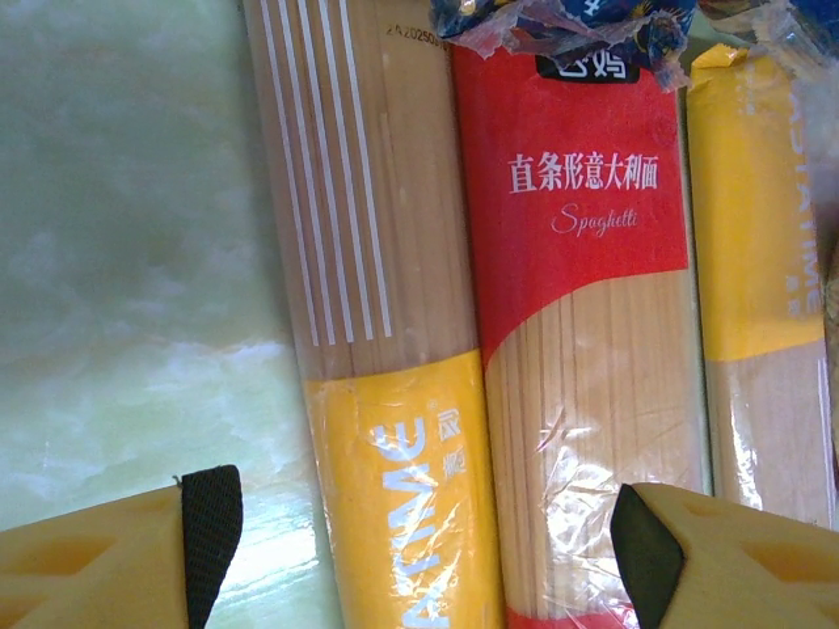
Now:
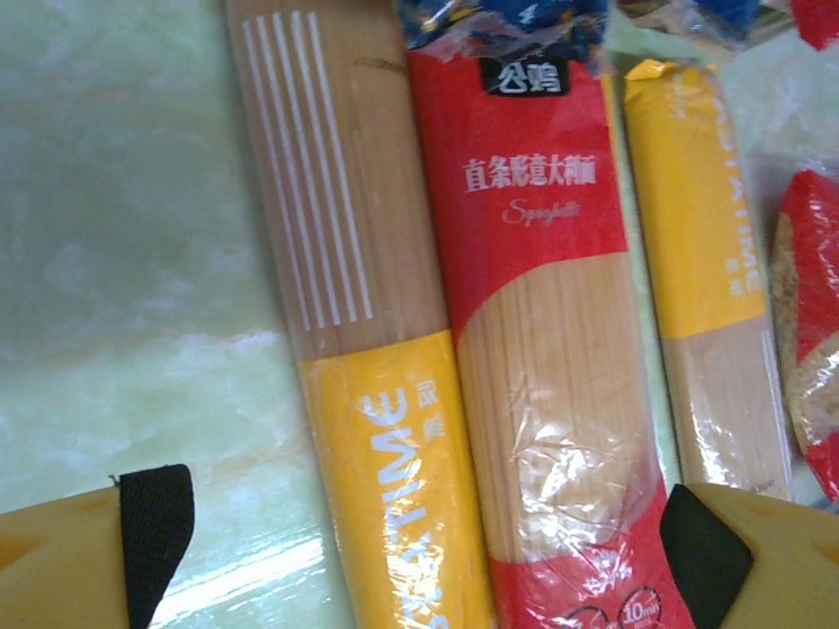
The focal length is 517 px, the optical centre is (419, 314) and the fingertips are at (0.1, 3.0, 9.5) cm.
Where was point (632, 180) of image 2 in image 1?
[688, 180]
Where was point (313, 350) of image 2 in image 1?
[322, 369]
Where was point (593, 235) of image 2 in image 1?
[651, 249]
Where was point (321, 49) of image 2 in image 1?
[349, 13]
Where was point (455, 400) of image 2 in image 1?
[480, 432]
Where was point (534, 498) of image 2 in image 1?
[563, 549]
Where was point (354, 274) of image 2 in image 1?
[373, 284]
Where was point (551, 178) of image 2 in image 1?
[608, 181]
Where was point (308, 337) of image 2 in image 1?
[316, 354]
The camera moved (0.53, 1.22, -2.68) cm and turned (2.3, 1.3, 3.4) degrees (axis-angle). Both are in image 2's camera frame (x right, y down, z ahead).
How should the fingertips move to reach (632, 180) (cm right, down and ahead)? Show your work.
Same point in image 1: (688, 180)
Lens distortion: small
Corrected for the turn = (688, 180) rotated by (-2.3, -1.3, -3.4) degrees = (663, 188)
Shift in x = 663 - 632 = 31 px
Pixels from centre = 663 - 419 = 244 px
Depth = (focal length · move right - pixels from centre · move ahead) / shift = (517 · 0.53 - 244 · (-2.68)) / 31 = (274.01 - (-653.92)) / 31 = 927.93 / 31 = 29.9 cm
Right of the camera = (x - centre x) · depth / focal length = (632 - 419) · 29.9 / 517 = 12.3 cm
Down from the camera = (y - centre y) · depth / focal length = (180 - 314) · 29.9 / 517 = -7.7 cm
From the fingertips = (right, down, depth) - fingertips = (12.3, -7.7, 29.9) - (0.1, 3.0, 9.5) = (12.2, -10.7, 20.4) cm
Is that point where the fingertips would close? no
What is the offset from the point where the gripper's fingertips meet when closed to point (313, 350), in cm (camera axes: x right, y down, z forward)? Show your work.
Same point in image 1: (322, 369)
Lens distortion: small
Corrected for the turn = (322, 369) rotated by (-2.3, -1.3, -3.4) degrees = (313, 396)
Shift in y = 396 - 350 = 46 px
Pixels from centre = 396 - 314 = 82 px
Depth = (focal length · move down - pixels from centre · move ahead) / shift = (517 · 1.22 - 82 · (-2.68)) / 46 = (630.74 - (-219.76)) / 46 = 850.5 / 46 = 18.5 cm
Right of the camera = (x - centre x) · depth / focal length = (313 - 419) · 18.5 / 517 = -3.8 cm
Down from the camera = (y - centre y) · depth / focal length = (350 - 314) · 18.5 / 517 = 1.3 cm
From the fingertips = (right, down, depth) - fingertips = (-3.8, 1.3, 18.5) - (0.1, 3.0, 9.5) = (-3.9, -1.7, 9.0) cm
Is that point where the fingertips would close? no
